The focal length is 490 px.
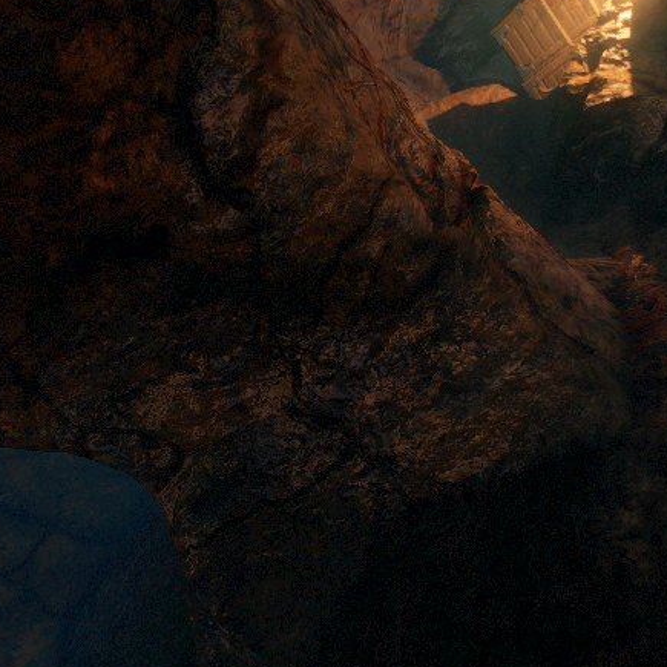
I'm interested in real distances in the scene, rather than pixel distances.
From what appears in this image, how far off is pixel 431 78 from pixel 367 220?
24.5 ft

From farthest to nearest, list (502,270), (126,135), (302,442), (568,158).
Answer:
(568,158) > (302,442) > (502,270) > (126,135)

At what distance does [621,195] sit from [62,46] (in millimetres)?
5128

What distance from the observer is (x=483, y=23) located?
946cm

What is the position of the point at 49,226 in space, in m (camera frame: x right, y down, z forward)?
(-1.45, -0.54, 2.51)

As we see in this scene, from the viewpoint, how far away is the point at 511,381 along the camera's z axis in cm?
311

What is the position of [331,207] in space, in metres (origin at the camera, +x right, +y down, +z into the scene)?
(-0.01, -0.68, 2.76)

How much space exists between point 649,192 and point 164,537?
23.7ft

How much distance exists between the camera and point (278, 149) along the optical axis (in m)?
2.53

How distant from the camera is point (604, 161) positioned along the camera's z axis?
18.2ft

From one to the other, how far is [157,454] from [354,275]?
84.5 inches

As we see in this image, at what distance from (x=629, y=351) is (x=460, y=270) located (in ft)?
4.04

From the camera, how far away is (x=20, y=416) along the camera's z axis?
11.4 feet

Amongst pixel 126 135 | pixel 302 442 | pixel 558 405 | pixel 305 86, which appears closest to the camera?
pixel 126 135

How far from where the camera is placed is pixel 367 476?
364cm

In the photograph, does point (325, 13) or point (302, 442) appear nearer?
point (325, 13)

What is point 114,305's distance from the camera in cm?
328

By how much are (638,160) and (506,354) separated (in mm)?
3505

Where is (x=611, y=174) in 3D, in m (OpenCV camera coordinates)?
(2.97, -1.68, 5.51)

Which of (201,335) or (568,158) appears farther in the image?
(568,158)

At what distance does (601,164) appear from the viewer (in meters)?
5.56

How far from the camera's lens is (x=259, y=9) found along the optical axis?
99.5 inches

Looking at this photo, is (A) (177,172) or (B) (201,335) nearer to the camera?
(A) (177,172)
